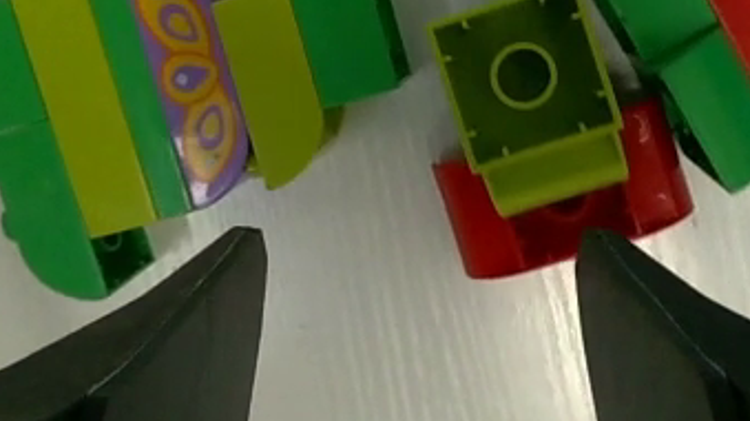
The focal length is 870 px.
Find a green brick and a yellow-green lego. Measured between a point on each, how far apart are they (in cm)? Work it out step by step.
Green brick: pixel (136, 85), depth ≈ 21.0 cm
Yellow-green lego: pixel (51, 9), depth ≈ 20.9 cm
Offset across the image ≈ 2.7 cm
Depth offset = 21.0 - 20.9 = 0.1 cm
Straight-line distance = √(offset across the image² + depth offset²) = √(2.7² + 0.1²) = 2.7 cm
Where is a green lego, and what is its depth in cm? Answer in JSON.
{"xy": [341, 3], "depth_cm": 20.4}
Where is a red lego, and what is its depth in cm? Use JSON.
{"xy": [498, 247], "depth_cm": 21.9}
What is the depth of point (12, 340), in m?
0.255
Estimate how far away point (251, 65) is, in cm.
20.7
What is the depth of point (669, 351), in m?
0.097
